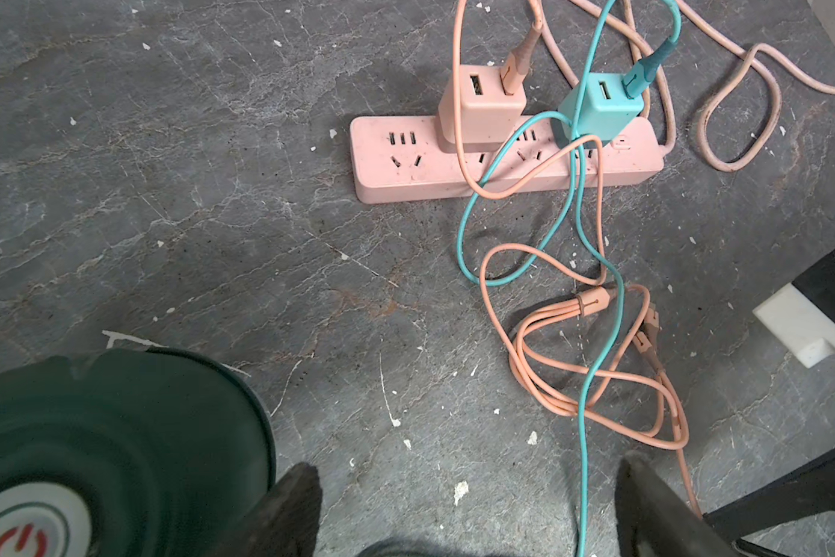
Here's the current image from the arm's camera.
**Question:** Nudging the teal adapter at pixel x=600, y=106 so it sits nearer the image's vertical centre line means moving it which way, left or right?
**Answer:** Left.

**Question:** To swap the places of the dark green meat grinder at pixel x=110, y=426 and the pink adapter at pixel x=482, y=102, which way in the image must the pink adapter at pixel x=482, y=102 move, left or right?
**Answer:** Left.

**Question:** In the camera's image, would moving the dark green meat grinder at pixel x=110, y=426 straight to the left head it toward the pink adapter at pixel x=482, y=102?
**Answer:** No.

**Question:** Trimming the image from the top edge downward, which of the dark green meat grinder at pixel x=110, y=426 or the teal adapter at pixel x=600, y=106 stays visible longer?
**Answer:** The dark green meat grinder.

